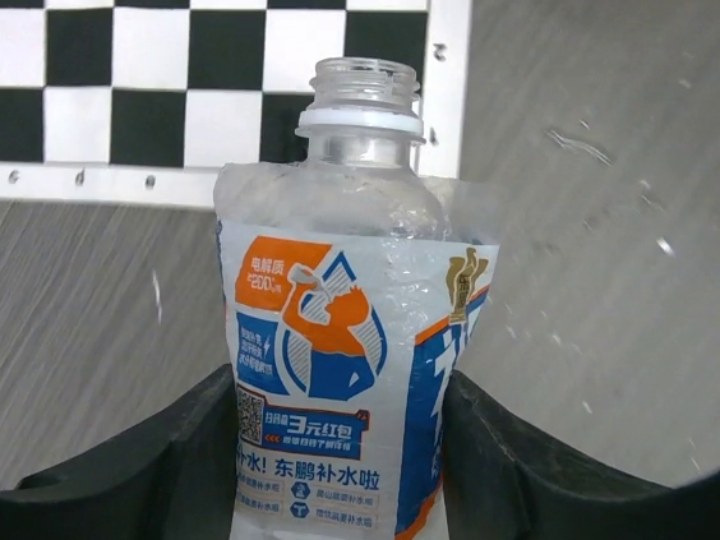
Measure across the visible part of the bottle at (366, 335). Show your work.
True size: about 5.4 cm
Edge pixels: (227, 335), (467, 335)
Apparent size = 467 - 227 = 240 px
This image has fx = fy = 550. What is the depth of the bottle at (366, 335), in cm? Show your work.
Distance from the camera = focal length * true size / apparent size = 550 * 5.4 / 240 = 12.4 cm
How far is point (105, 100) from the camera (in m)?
0.27
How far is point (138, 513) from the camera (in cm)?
7.1
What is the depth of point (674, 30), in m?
0.23
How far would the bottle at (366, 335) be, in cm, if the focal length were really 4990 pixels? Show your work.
Distance from the camera = focal length * true size / apparent size = 4990 * 5.4 / 240 = 112.3 cm
